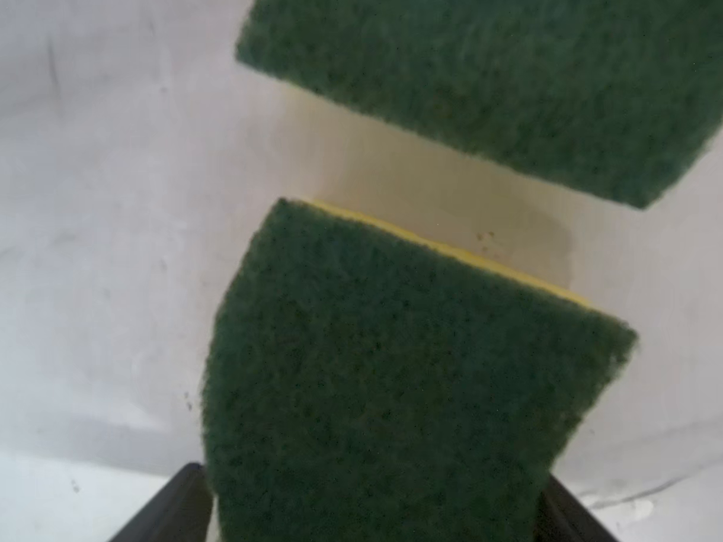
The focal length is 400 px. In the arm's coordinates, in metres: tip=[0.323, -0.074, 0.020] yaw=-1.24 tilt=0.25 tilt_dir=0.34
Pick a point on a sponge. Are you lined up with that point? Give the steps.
Sponge: pixel (393, 371)
Going straight down, the gripper lands at: (367, 485)
Error right in the picture ≈ 0.004 m
Error up in the picture ≈ 0.038 m
Picture right, in the arm's axes = (cos(yaw), sin(yaw)) = (cos(-1.24), sin(-1.24)) = (0.325, -0.946)
Picture up, in the arm's axes = (-sin(yaw), cos(yaw)) = (0.946, 0.325)
Move = error right × picture right + error up × picture up = 0.004 × (0.325, -0.946) + 0.038 × (0.946, 0.325) = (0.037, 0.009) m
Target = tip + move = (0.323, -0.074) + (0.037, 0.009) = (0.360, -0.065) m
Distance to move = √(0.037² + 0.009²) = 0.038 m
Lined up (within 0.02 m)? 0.038 ≥ 0.02, so no
